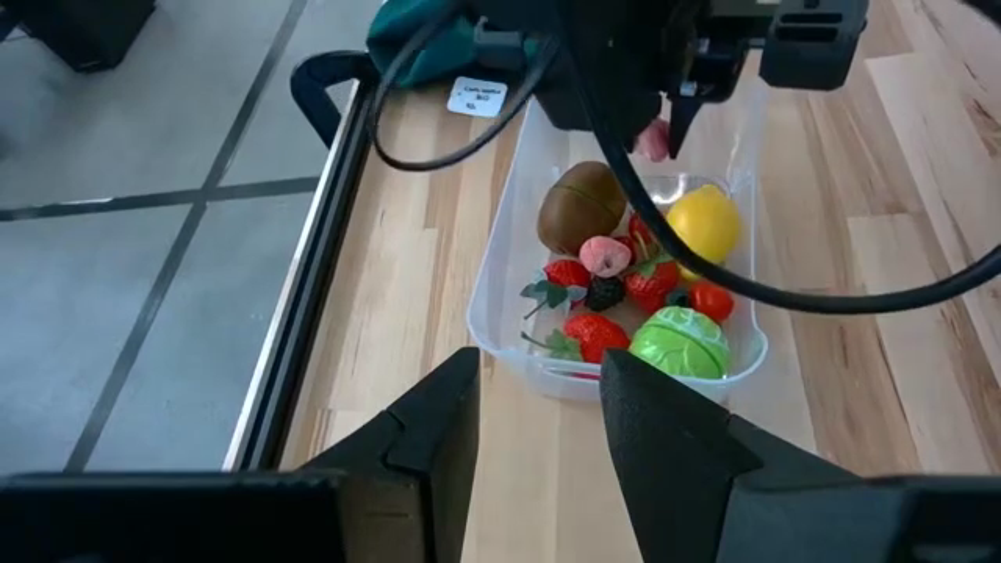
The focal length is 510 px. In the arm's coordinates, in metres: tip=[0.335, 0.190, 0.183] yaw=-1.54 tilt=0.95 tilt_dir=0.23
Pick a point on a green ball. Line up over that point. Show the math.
Green ball: pixel (684, 343)
Where the gripper would land: (625, 515)
Error right in the image ≈ 0.041 m
Error up in the image ≈ 0.066 m
Image right, in the arm's axes = (cos(yaw), sin(yaw)) = (cos(-1.54), sin(-1.54)) = (0.031, -1.000)
Image up, in the arm's axes = (-sin(yaw), cos(yaw)) = (1.000, 0.031)
Move = error right × image right + error up × image up = 0.041 × (0.031, -1.000) + 0.066 × (1.000, 0.031) = (0.067, -0.039) m
Target = tip + move = (0.335, 0.190) + (0.067, -0.039) = (0.402, 0.151) m
Length of the move = √(0.067² + (-0.039)²) = 0.078 m
Lined up to begin with (within 0.02 m)? 0.078 ≥ 0.02, so no
